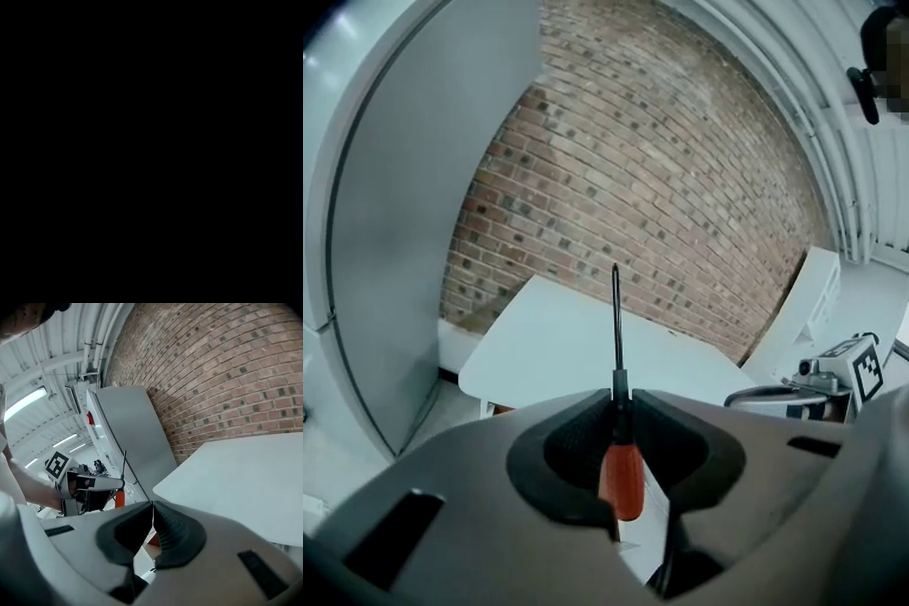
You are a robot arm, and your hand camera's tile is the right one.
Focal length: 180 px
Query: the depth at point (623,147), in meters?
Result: Close to 0.602m.
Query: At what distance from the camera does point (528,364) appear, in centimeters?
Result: Approximately 30.6cm.
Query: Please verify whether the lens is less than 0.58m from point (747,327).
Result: no
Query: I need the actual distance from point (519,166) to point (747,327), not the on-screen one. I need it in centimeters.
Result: Around 176.6cm, point to point.
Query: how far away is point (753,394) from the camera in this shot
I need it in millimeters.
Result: The depth is 137mm.
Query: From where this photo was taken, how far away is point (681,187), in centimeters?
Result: 70.8cm or so.
